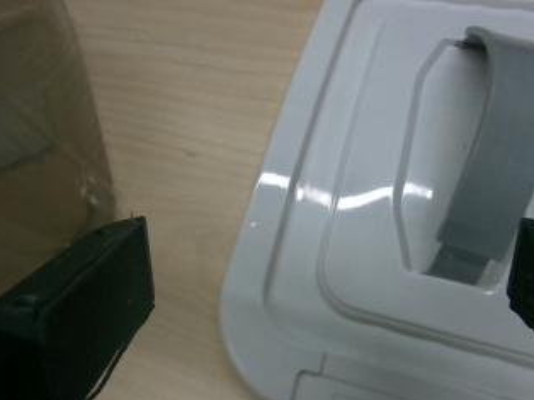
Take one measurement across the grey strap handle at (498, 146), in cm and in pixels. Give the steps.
Physical size ≈ 9.8 cm
Endpoints: (481, 272), (514, 38)
Size in pixels = √((514 - 481)² + (272 - 38)²) = 236 px
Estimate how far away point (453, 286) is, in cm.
14.9
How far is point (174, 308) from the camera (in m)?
0.16
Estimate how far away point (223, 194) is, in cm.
17.6
